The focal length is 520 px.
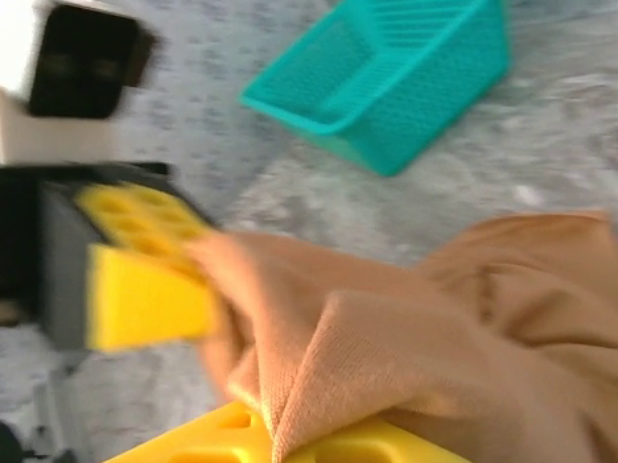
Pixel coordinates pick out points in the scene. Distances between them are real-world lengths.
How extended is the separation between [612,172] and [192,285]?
375mm

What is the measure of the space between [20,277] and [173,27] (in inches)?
25.58

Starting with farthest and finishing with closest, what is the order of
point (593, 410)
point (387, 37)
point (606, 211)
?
point (387, 37) → point (606, 211) → point (593, 410)

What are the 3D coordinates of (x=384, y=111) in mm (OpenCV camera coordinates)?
(74, -119, 514)

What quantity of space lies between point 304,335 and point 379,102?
443 mm

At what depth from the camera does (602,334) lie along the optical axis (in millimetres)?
301

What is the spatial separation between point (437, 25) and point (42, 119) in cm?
59.8

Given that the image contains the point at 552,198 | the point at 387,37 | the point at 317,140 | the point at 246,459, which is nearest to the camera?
the point at 246,459

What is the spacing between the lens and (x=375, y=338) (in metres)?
0.088

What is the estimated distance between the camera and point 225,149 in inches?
32.30

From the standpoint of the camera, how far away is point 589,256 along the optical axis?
358 millimetres

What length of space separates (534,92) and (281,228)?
0.314m

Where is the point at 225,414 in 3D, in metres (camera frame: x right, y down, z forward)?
(-0.013, 0.029, 0.082)

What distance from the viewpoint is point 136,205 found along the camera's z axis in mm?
178

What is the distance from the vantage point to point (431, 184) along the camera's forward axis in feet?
1.737

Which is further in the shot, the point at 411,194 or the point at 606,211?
the point at 411,194

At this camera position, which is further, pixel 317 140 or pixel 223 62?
pixel 223 62

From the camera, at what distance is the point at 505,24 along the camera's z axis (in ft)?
1.776

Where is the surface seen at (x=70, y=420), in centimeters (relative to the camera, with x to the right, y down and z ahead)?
(-29.4, 23.3, 61.6)

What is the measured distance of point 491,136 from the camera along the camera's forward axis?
0.527 m

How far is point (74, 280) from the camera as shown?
160 mm

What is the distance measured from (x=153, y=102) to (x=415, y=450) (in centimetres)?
75.3

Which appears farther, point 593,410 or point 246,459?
point 593,410
